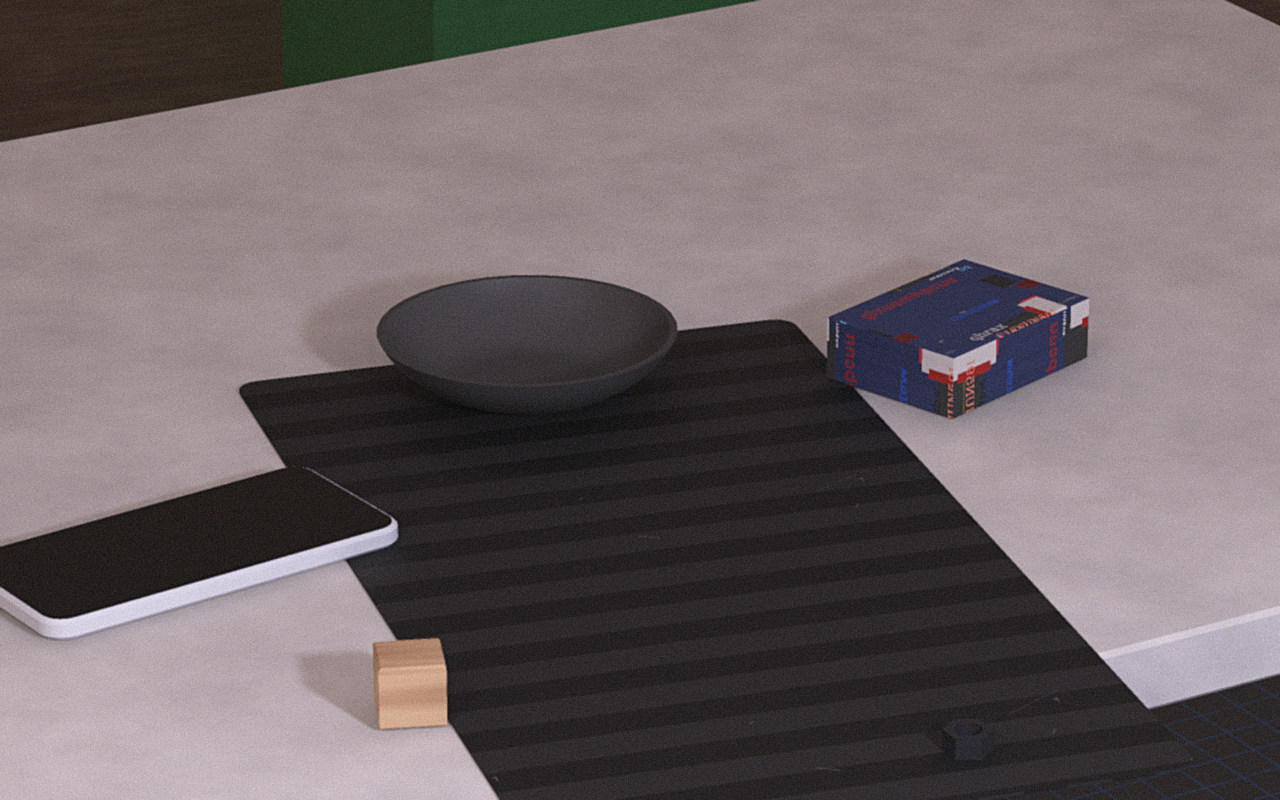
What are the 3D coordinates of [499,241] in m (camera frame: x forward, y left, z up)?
(2.398, 0.062, 0.070)

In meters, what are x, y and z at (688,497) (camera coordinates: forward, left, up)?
(2.135, -0.019, -0.038)

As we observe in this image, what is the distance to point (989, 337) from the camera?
7.265ft

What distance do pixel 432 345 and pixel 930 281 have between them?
0.21 m

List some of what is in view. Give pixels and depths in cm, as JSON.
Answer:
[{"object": "bowl", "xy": [527, 341], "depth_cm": 227.1}, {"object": "phone", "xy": [185, 551], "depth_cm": 206.9}]

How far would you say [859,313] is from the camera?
2.24 m

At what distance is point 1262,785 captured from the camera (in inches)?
150.80

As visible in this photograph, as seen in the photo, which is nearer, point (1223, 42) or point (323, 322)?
point (323, 322)

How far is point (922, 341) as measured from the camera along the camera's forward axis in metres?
2.21

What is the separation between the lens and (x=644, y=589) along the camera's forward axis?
6.742 ft

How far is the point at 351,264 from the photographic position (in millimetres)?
2373

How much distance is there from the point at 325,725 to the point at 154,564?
139 mm

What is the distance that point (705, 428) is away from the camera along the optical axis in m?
2.20

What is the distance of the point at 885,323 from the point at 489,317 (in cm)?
17.0

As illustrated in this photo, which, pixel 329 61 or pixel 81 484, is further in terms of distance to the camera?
pixel 329 61

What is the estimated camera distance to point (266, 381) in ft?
7.37

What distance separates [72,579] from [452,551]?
148mm

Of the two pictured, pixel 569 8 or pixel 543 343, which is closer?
pixel 543 343
